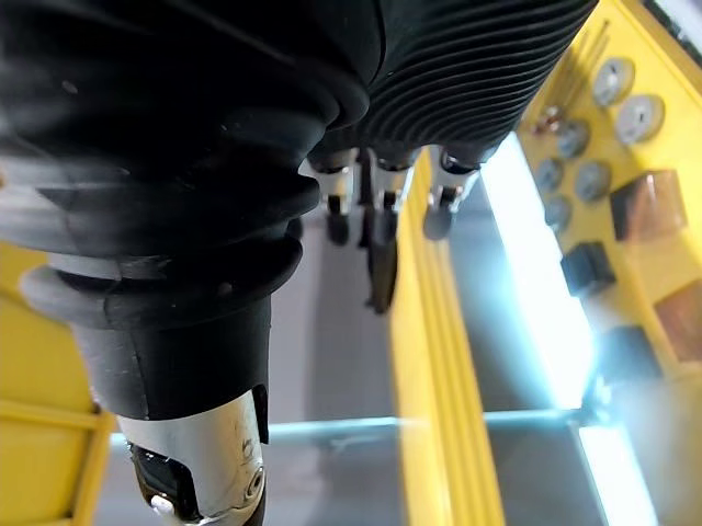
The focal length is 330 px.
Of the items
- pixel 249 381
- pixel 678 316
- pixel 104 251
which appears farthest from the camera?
pixel 678 316

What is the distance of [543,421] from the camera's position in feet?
3.12

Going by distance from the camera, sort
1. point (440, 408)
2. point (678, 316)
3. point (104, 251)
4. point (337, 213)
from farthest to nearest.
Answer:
point (678, 316) → point (440, 408) → point (337, 213) → point (104, 251)

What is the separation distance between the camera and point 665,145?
567 mm

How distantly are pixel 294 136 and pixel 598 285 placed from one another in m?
0.90

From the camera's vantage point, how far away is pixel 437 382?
1.274ft

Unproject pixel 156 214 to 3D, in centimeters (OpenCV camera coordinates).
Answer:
(-2.9, -1.0, 5.2)

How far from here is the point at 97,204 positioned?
0.164ft

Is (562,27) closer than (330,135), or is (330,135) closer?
(562,27)

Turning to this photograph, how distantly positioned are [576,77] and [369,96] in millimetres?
973

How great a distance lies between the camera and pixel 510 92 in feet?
0.28

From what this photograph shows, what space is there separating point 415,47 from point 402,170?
0.239 feet

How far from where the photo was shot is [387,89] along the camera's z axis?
0.08 m

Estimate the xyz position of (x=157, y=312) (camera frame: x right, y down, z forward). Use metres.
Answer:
(-0.031, 0.006, 0.057)

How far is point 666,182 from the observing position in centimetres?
56.9

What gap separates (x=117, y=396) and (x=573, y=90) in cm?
103.5

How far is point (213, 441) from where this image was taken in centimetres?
8.0

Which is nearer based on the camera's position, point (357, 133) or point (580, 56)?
point (357, 133)

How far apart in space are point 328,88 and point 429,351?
0.38m

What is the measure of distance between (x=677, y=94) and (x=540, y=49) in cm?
74.4

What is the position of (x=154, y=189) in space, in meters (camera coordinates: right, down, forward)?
(-0.029, -0.014, 0.051)

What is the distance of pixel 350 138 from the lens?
101 mm
